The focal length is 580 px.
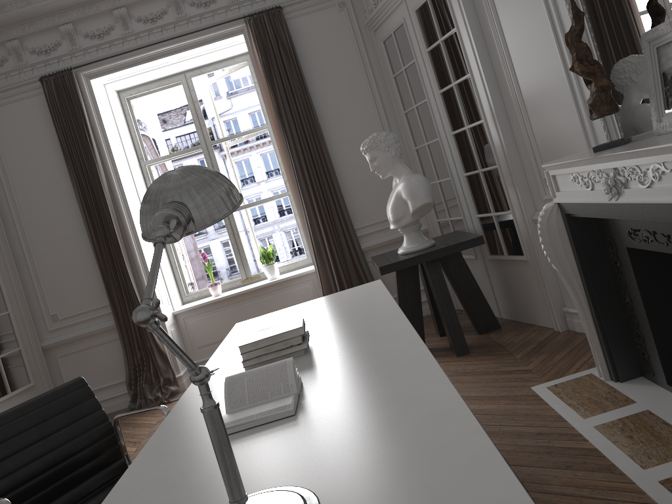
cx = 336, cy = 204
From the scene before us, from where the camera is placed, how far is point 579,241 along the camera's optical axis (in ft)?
9.37

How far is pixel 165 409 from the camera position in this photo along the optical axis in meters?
2.03

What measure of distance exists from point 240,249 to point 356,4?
2.69 meters

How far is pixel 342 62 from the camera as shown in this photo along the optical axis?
5413 millimetres

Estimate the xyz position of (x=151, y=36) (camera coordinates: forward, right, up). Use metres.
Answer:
(5.37, -1.71, 1.56)

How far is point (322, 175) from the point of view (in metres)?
5.27

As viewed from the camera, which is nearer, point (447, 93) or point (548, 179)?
point (548, 179)

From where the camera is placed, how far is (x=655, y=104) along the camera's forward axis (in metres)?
2.42

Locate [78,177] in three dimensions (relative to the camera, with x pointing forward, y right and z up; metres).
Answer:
(5.31, -2.36, 0.25)

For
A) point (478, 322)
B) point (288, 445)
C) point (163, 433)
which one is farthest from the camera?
point (478, 322)

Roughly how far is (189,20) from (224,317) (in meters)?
2.86

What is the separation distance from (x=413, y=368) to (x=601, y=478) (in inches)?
41.4

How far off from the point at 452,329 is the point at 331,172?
194cm

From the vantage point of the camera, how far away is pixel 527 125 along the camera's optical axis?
367cm

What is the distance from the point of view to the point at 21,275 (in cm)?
538

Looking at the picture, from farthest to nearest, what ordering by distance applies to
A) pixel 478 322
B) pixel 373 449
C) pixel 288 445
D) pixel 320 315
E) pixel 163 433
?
pixel 478 322
pixel 320 315
pixel 163 433
pixel 288 445
pixel 373 449

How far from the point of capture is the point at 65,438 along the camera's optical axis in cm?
203

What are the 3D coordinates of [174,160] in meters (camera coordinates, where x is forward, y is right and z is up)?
(8.84, -2.45, 0.68)

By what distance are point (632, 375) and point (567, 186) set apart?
3.26ft

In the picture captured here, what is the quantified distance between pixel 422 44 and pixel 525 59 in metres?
1.16

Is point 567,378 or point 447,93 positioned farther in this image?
point 447,93

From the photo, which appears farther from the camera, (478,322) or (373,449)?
(478,322)

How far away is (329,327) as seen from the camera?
2566mm
